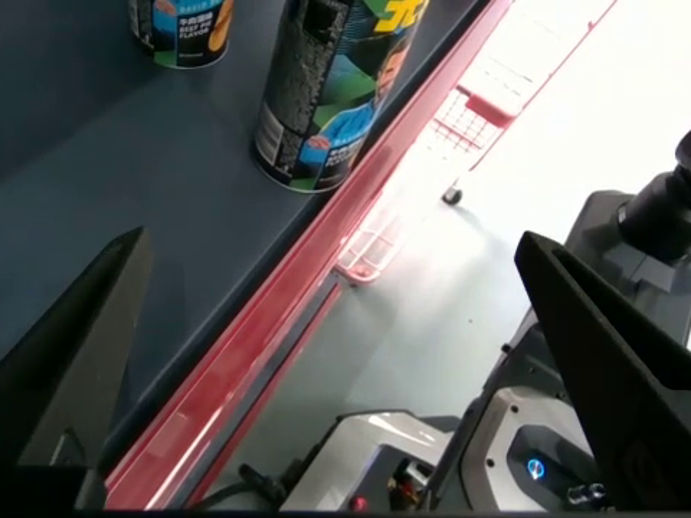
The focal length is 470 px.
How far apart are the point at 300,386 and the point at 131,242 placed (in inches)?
41.78

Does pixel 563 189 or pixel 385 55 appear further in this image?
pixel 563 189

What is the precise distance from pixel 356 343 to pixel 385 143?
954mm

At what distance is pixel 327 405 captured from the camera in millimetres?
1118

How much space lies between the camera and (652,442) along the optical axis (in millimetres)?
80

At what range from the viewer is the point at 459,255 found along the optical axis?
1.48m

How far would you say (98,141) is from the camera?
0.27m

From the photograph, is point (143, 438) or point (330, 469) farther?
point (330, 469)

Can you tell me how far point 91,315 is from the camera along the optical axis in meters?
0.09

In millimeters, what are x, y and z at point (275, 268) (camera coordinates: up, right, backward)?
(-5, -39, -261)

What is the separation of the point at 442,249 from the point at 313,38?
4.249ft

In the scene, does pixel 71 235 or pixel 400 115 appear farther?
pixel 400 115

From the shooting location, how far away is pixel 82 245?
234 mm

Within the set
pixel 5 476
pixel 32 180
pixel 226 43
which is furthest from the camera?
pixel 226 43

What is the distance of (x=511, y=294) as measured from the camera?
1.48m

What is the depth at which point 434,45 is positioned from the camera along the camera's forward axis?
410 millimetres

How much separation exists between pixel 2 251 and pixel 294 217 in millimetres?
155

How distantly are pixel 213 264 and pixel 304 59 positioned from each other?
0.11 m

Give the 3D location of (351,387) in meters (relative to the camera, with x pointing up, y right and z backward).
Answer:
(-0.321, 0.015, -1.171)

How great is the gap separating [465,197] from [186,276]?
1449mm

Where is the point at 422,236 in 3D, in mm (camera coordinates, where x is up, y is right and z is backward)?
(67, 230, -1457)

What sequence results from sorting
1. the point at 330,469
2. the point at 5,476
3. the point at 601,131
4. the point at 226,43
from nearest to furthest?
the point at 5,476 → the point at 226,43 → the point at 330,469 → the point at 601,131

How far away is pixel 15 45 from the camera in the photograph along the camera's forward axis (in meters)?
0.28
